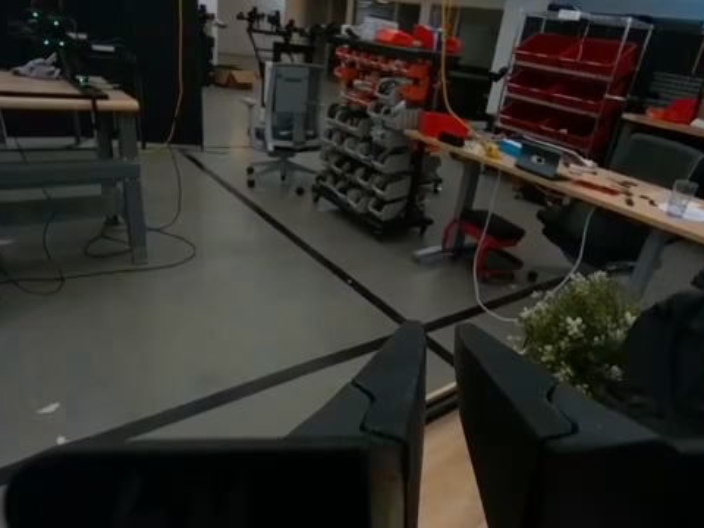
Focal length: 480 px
- gap fingertips the plant located at (575, 324): 44.1 centimeters
